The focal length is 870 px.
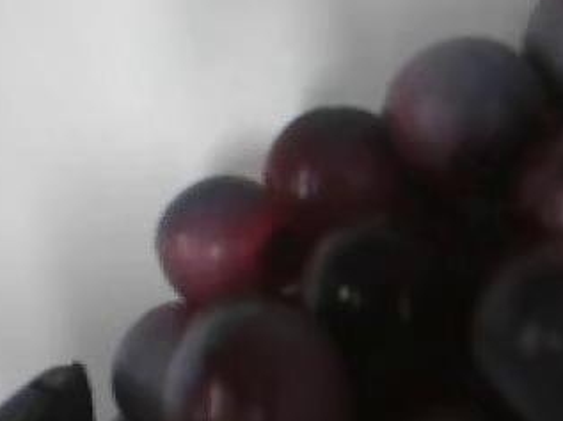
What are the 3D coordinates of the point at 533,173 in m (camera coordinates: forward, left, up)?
(0.088, -0.026, 0.004)

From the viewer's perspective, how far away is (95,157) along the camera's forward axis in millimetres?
138

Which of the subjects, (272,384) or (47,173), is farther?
(47,173)

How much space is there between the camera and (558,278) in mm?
75

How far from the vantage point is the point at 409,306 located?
87 millimetres

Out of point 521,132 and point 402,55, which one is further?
point 402,55

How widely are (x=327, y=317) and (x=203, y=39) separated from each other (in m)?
0.06

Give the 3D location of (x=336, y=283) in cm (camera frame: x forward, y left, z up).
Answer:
(8.9, -0.6, -0.7)

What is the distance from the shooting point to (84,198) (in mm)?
140

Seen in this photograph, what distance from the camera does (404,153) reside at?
0.10 metres

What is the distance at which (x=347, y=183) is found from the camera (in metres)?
0.10

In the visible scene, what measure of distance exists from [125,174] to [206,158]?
0.01 meters

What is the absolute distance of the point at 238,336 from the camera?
8.3cm

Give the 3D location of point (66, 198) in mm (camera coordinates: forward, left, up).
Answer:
(140, 34, 2)

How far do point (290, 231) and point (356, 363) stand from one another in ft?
0.08

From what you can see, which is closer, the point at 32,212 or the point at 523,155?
the point at 523,155

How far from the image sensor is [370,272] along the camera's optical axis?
0.09 metres

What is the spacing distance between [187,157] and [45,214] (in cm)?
2.5

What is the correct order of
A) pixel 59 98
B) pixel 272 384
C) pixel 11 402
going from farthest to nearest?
1. pixel 59 98
2. pixel 11 402
3. pixel 272 384

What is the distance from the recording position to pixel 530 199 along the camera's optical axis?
0.288 feet

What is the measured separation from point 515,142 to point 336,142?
0.02 metres

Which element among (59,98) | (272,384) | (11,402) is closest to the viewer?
(272,384)

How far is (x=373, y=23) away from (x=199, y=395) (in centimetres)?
6.7
